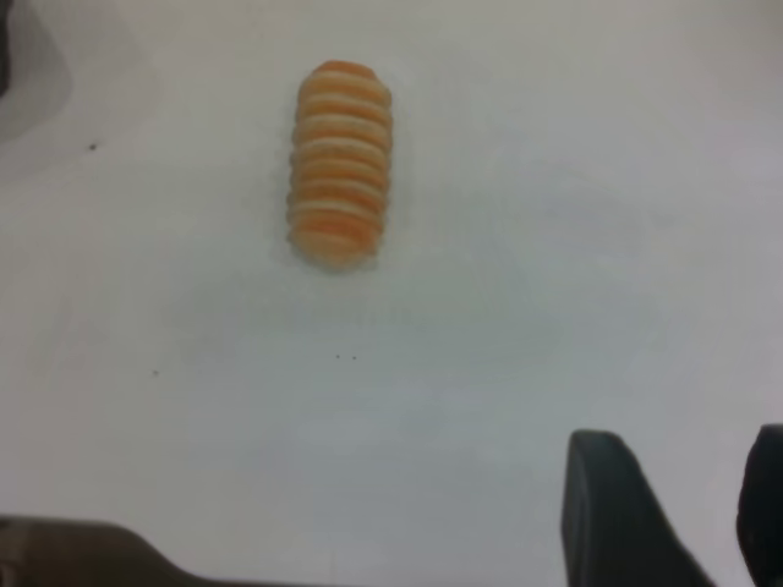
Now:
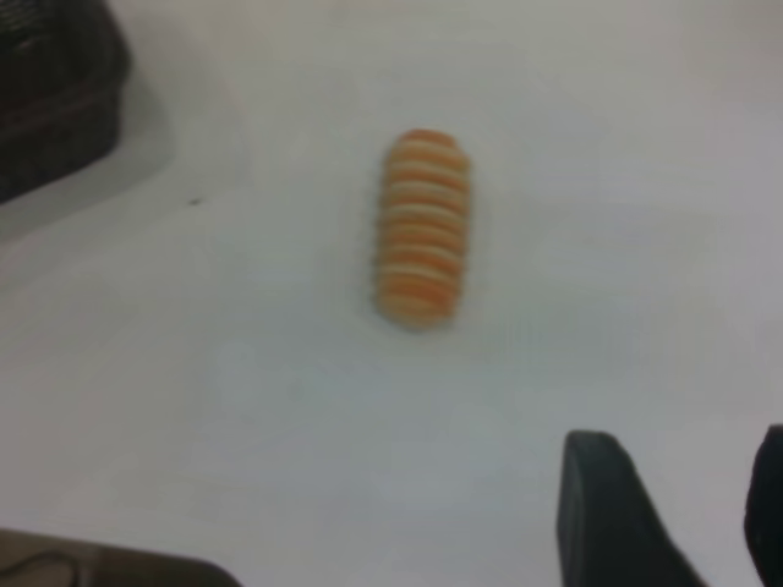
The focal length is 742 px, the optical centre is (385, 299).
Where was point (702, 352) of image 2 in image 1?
[633, 282]
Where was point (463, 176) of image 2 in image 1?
[383, 109]
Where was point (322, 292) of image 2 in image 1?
[237, 237]
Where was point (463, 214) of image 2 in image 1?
[384, 148]
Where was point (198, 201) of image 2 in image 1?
[98, 144]
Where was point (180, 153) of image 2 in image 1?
[76, 94]
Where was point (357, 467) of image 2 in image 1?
[280, 417]
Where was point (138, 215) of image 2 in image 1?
[32, 162]
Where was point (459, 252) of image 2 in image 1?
[381, 187]
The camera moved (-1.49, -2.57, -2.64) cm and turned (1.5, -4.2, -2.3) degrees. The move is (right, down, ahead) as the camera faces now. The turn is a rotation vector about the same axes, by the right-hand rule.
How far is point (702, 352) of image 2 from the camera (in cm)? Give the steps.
Match in image 1: (633, 282)
Lens distortion: small
Without the rotation = (633, 282) rotated by (-1.5, 4.2, 2.3) degrees = (695, 313)
Parallax in y = 313 - 352 = -39 px
Pixels from centre = 313 - 299 = 14 px
Depth = (focal length * move down - pixels from centre * move ahead) / parallax = (742 * (-2.57) - 14 * (-2.64)) / (-39) = (-1906.94 - (-36.96)) / (-39) = -1869.98 / (-39) = 47.9 cm
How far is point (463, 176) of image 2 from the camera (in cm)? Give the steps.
Match in image 1: (383, 109)
Lens distortion: small
Without the rotation = (383, 109) rotated by (-1.5, 4.2, 2.3) degrees = (445, 130)
Parallax in y = 130 - 176 = -46 px
Pixels from centre = 130 - 299 = -169 px
Depth = (focal length * move down - pixels from centre * move ahead) / parallax = (742 * (-2.57) - (-169) * (-2.64)) / (-46) = (-1906.94 - 446.16) / (-46) = -2353.1 / (-46) = 51.2 cm
